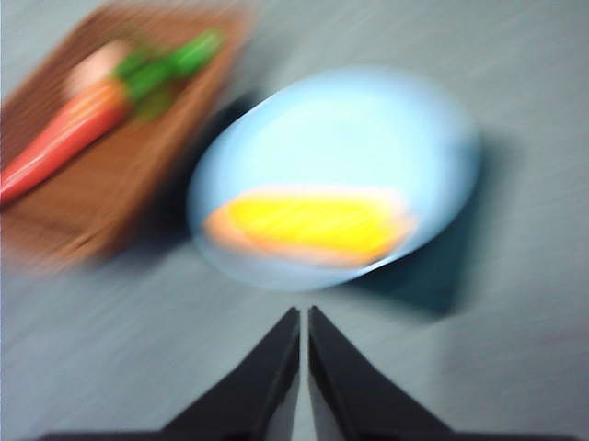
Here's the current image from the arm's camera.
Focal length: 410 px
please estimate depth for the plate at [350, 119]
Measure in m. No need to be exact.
0.38 m
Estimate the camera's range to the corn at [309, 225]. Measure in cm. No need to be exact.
29 cm
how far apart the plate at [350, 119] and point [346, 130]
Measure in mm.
11 mm
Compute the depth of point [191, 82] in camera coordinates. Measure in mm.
420 mm
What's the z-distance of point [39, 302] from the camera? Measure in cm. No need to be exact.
34 cm
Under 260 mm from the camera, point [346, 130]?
no
